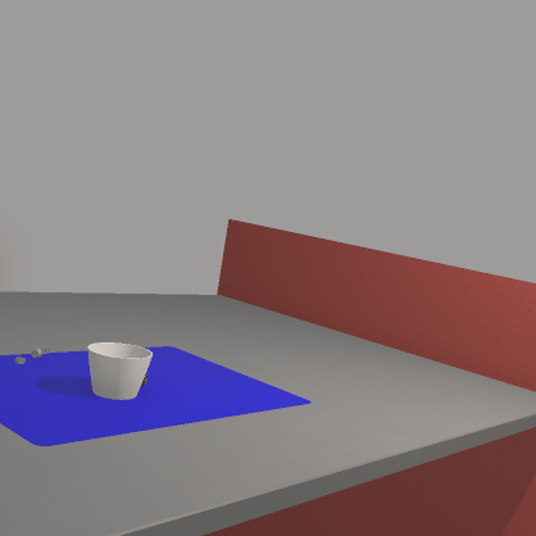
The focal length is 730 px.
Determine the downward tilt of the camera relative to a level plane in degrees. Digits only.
6
